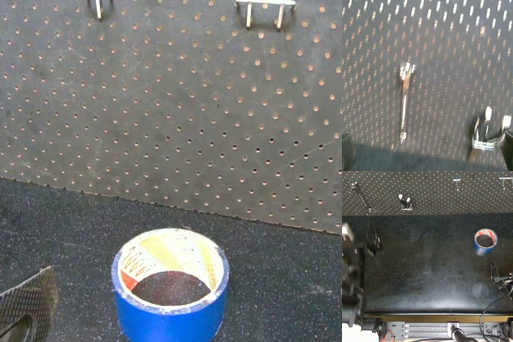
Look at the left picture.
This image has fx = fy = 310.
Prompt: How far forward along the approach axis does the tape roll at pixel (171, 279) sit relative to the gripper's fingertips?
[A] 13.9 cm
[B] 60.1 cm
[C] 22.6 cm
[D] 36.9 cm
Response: A

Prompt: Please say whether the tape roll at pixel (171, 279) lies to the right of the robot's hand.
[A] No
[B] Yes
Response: A

